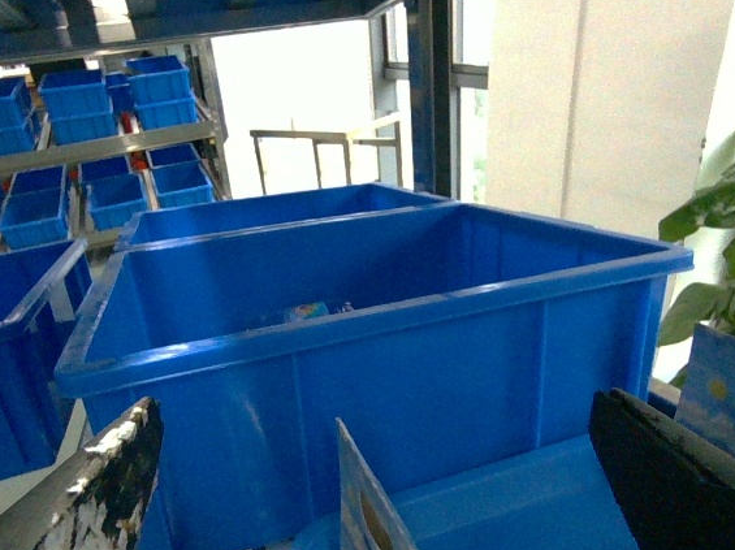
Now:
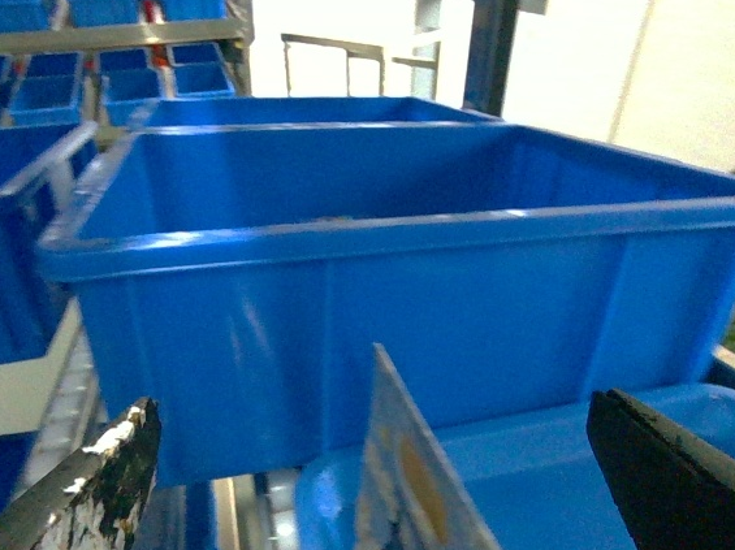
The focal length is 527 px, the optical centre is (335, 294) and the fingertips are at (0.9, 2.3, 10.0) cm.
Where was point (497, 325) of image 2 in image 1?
[450, 390]
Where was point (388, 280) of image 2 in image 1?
[350, 363]
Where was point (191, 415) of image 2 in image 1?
[194, 502]
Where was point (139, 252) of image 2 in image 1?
[138, 367]
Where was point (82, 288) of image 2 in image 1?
[93, 402]
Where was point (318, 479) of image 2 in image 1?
[309, 546]
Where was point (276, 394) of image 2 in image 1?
[268, 475]
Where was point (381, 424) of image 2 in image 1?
[348, 485]
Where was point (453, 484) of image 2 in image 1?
[394, 522]
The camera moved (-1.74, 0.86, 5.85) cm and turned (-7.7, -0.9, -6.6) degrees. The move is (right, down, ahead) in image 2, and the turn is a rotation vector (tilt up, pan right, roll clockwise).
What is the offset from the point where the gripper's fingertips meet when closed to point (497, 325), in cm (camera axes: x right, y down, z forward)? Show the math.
Same point in image 1: (450, 390)
Lens distortion: small
Corrected for the turn = (450, 390) rotated by (7.7, 0.9, 6.6) degrees = (449, 331)
Parallax in x = 449 − 497 = -48 px
Pixels from centre = 449 − 335 = 114 px
Depth = (focal length × move right − pixels from centre × move ahead) ÷ parallax = (527 × (-1.74) − 114 × 5.85) ÷ (-48) = (-916.98 − 666.9) ÷ (-48) = -1583.88 ÷ (-48) = 33.0 cm
Right of the camera = (x − centre x) × depth ÷ focal length = (497 − 335) × 33.0 ÷ 527 = 10.1 cm
Down from the camera = (y − centre y) × depth ÷ focal length = (325 − 294) × 33.0 ÷ 527 = 1.9 cm
From the fingertips = (right, down, depth) − fingertips = (10.1, 1.9, 33.0) − (0.9, 2.3, 10.0) = (9.2, -0.4, 23.0) cm
If I closed now, would that point be between the fingertips? no
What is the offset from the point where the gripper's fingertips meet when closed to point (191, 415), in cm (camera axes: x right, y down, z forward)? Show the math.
Same point in image 1: (194, 502)
Lens distortion: small
Corrected for the turn = (194, 502) rotated by (7.7, 0.9, 6.6) degrees = (190, 407)
Parallax in y = 407 − 415 = -8 px, too small to triangulate
Estimated depth ≈ 30.0 cm
Right of the camera = (x − centre x) × depth ÷ focal length = (191 − 335) × 30.0 ÷ 527 = -8.2 cm
Down from the camera = (y − centre y) × depth ÷ focal length = (415 − 294) × 30.0 ÷ 527 = 6.9 cm
From the fingertips = (right, down, depth) − fingertips = (-8.2, 6.9, 30.0) − (0.9, 2.3, 10.0) = (-9.1, 4.6, 20.0) cm
If I closed now, would that point be between the fingertips? no
